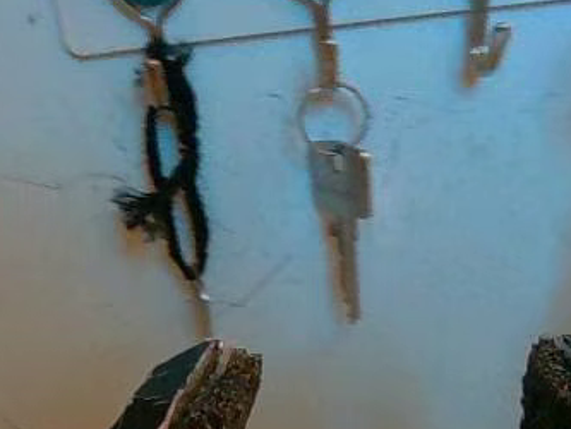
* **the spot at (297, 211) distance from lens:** 177 mm
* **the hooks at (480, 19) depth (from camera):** 167 mm
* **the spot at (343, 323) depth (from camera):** 179 mm
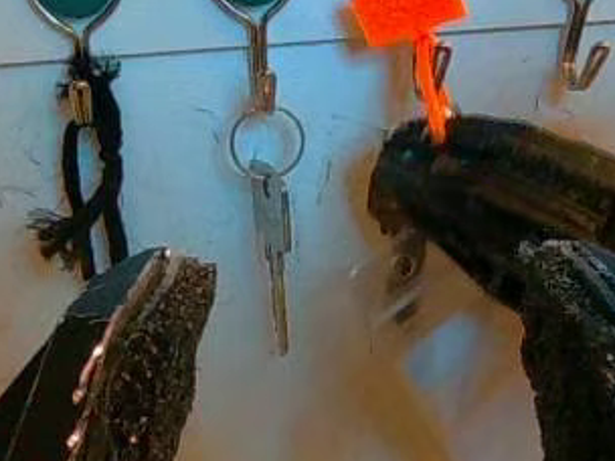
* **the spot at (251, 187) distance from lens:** 208 mm
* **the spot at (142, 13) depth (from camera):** 189 mm
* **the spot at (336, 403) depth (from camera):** 233 mm
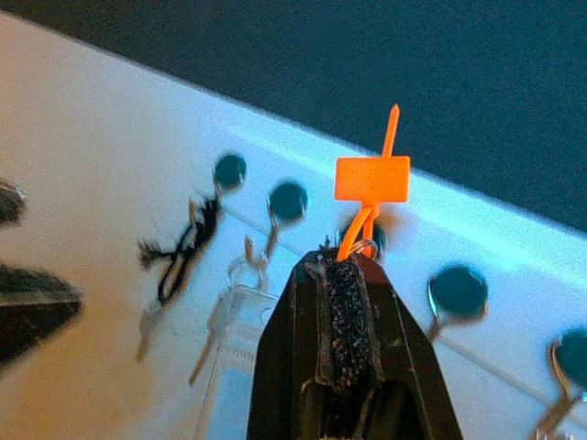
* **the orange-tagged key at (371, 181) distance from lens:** 106 mm
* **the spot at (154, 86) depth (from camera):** 256 mm
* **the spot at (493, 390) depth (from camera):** 127 mm
